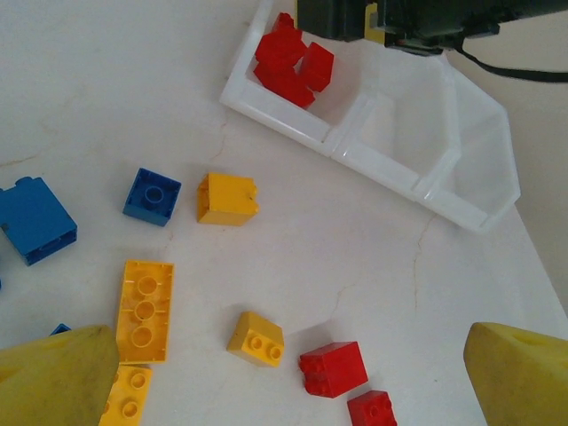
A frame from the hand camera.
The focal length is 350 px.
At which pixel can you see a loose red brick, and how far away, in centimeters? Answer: (333, 368), 26.6 cm
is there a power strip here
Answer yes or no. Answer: No.
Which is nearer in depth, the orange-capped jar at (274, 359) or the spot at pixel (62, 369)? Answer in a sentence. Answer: I can't answer that: there isn't an orange-capped jar in the photo.
